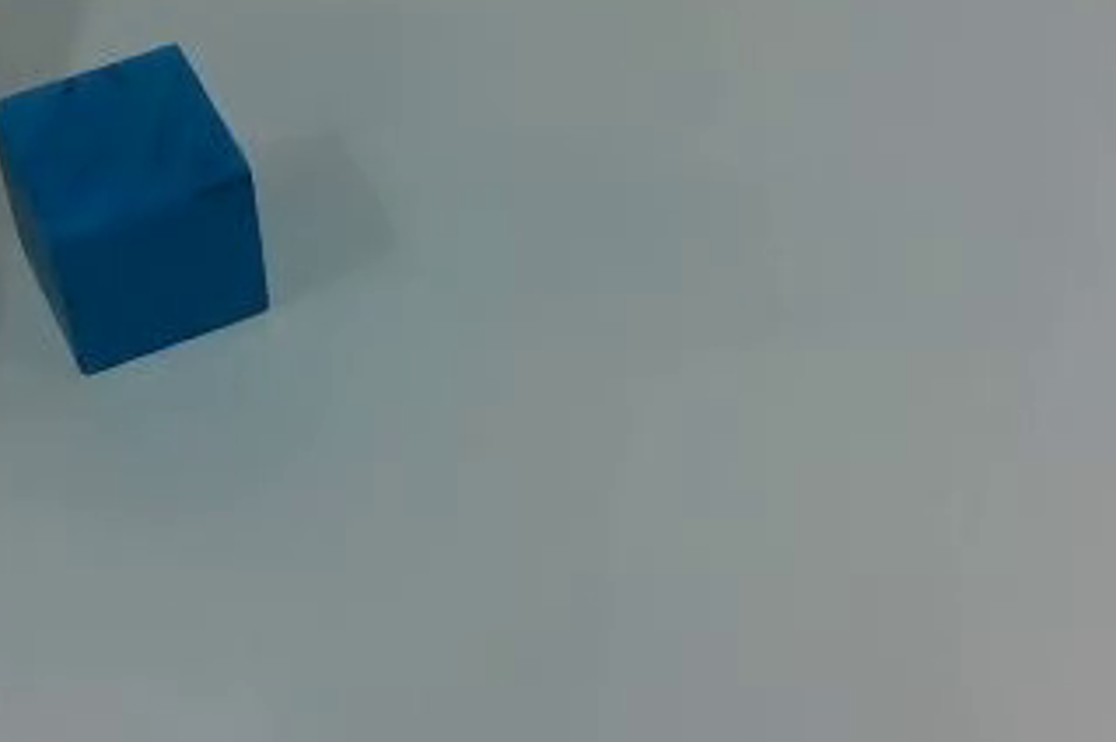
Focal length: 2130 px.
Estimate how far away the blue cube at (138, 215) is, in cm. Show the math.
Real size ≈ 6.7 cm
Edges: (91, 71), (180, 340)
Size in the image = √((180 - 91)² + (340 - 71)²) = 283 px
Depth = focal length · real size / size in the image = 2130 · 6.7 / 283 = 50.4 cm
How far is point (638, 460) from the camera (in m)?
0.484
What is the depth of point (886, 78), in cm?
56.2
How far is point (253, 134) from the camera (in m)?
0.561
